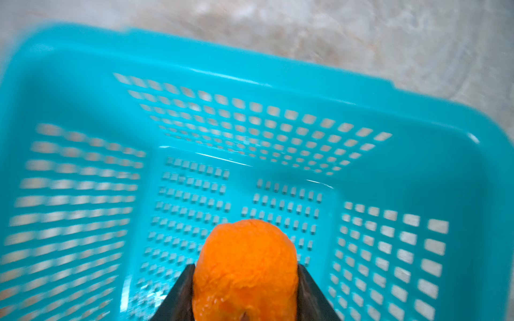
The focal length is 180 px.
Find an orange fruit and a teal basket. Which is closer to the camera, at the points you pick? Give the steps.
Orange fruit: pixel (245, 279), depth ≈ 7.0 cm
Teal basket: pixel (163, 136), depth ≈ 18.3 cm
Compare the depths: 7.0 < 18.3
Answer: orange fruit
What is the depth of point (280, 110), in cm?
10.4
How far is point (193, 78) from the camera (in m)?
0.096
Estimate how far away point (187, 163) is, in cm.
19.5
